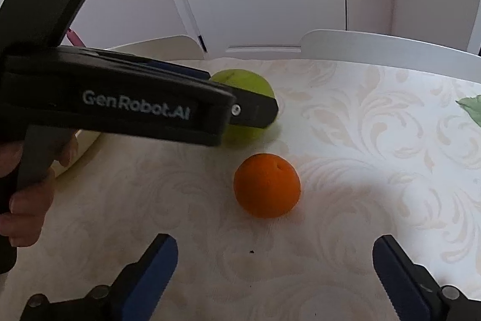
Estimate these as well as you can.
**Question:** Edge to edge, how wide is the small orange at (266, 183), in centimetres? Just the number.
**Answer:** 3.5

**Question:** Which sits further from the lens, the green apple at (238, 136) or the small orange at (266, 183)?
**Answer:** green apple

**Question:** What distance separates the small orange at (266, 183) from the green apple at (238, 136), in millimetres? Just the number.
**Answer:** 46

